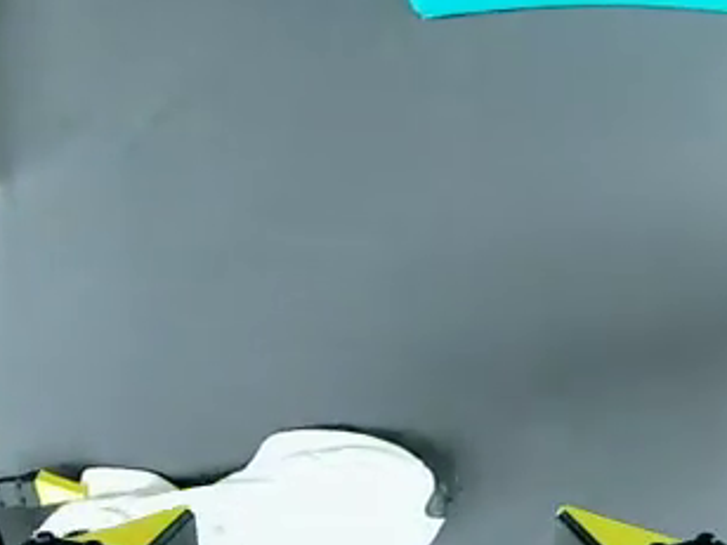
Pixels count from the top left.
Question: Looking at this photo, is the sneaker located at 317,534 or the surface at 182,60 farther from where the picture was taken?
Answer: the surface at 182,60

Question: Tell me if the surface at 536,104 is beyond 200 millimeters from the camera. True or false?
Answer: true

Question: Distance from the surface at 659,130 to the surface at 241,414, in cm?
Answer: 36.1 centimeters

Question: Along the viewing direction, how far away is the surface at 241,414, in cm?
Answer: 32.0 centimeters

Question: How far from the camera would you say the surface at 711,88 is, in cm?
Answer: 30.5 centimeters

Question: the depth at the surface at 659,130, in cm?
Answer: 30.7 centimeters

